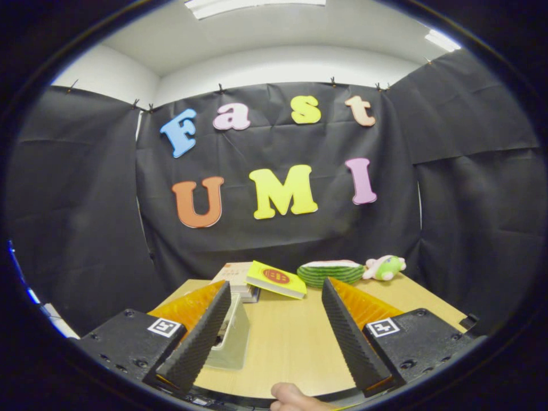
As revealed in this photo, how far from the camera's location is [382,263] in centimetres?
65.2

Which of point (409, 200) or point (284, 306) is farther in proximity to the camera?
point (409, 200)

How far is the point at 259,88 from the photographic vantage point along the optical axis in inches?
41.38

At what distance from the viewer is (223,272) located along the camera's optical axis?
770mm

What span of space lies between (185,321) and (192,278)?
113.0 cm

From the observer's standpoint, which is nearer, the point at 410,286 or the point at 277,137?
the point at 410,286

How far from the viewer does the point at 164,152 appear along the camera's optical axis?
3.391 feet

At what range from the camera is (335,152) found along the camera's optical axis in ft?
3.328

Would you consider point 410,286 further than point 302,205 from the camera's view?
No

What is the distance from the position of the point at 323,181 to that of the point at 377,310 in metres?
0.970

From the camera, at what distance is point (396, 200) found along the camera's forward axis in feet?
3.136

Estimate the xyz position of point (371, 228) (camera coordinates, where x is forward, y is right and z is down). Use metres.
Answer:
(0.959, 0.571, 0.154)

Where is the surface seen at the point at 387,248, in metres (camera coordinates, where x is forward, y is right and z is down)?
(0.944, 0.699, 0.298)

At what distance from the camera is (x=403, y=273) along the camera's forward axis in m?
0.932

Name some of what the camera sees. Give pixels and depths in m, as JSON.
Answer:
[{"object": "wooden table", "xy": [288, 342], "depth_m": 0.389}, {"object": "yellow book", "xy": [277, 279], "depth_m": 0.694}, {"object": "watermelon-slice plush", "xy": [331, 273], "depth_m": 0.669}]

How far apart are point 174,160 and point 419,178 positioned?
63.37 inches

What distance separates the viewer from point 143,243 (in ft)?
3.226

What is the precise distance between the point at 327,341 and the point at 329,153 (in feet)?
3.449
